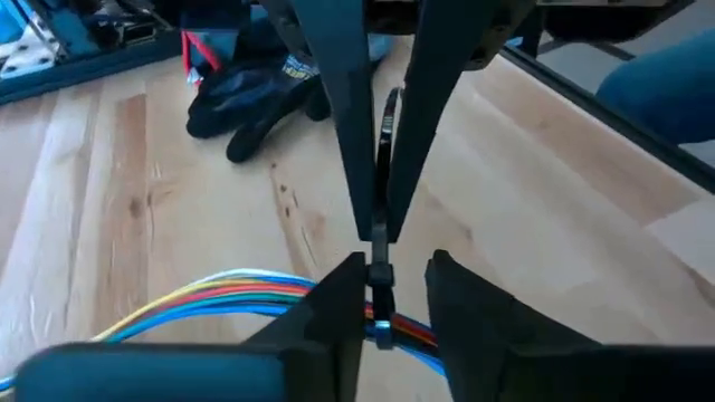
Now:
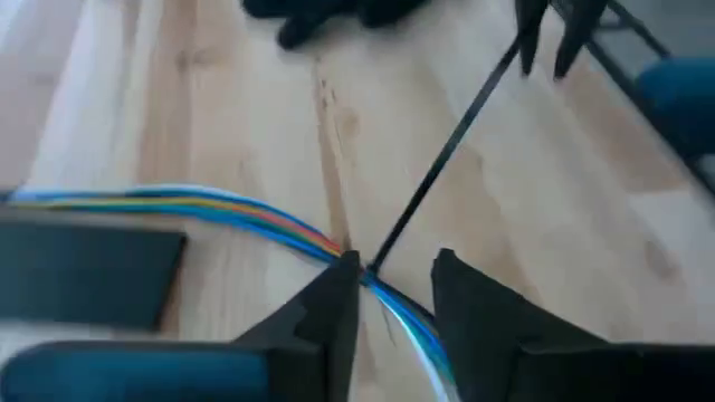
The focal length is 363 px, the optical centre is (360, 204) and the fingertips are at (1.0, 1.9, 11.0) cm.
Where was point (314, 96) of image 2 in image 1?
[275, 203]
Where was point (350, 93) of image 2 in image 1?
[311, 193]
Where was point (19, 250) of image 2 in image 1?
out of view
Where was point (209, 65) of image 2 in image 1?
[163, 199]
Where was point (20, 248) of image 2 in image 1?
out of view
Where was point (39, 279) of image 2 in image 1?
out of view
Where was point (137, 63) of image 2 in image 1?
[89, 216]
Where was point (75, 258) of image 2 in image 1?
out of view
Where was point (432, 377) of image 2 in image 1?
out of view
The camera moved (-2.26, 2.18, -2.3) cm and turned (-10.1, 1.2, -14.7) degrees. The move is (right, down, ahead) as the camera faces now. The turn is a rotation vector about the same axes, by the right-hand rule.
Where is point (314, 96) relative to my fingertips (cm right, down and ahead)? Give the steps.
Match in image 1: (275, 203)
Lens distortion: small
Corrected for the turn = (275, 203) rotated by (10.1, -1.2, 14.7) degrees = (277, 116)
Disparity in x = 277 - 314 = -37 px
Pixels from centre = 277 - 360 = -83 px
Depth = (focal length * move right - pixels from centre * move ahead) / disparity = (363 * (-2.26) - (-83) * (-2.3)) / (-37) = (-820.38 - 190.9) / (-37) = -1011.28 / (-37) = 27.3 cm
Right of the camera = (x - centre x) * depth / focal length = (314 - 360) * 27.3 / 363 = -3.5 cm
Down from the camera = (y - centre y) * depth / focal length = (96 - 204) * 27.3 / 363 = -8.1 cm
Offset = (right, down, depth) - fingertips = (-3.5, -8.1, 27.3) - (1.0, 1.9, 11.0) = (-4.5, -10.0, 16.3) cm
Between the fingers? no
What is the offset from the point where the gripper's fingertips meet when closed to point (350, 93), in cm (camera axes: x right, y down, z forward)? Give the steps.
Match in image 1: (311, 193)
Lens distortion: small
Corrected for the turn = (311, 193) rotated by (10.1, -1.2, 14.7) degrees = (315, 115)
Disparity in x = 315 - 350 = -35 px
Pixels from centre = 315 - 360 = -45 px
Depth = (focal length * move right - pixels from centre * move ahead) / disparity = (363 * (-2.26) - (-45) * (-2.3)) / (-35) = (-820.38 - 103.5) / (-35) = -923.88 / (-35) = 26.4 cm
Right of the camera = (x - centre x) * depth / focal length = (350 - 360) * 26.4 / 363 = -0.7 cm
Down from the camera = (y - centre y) * depth / focal length = (93 - 204) * 26.4 / 363 = -8.1 cm
Offset = (right, down, depth) - fingertips = (-0.7, -8.1, 26.4) - (1.0, 1.9, 11.0) = (-1.7, -10.0, 15.4) cm
Between the fingers? no
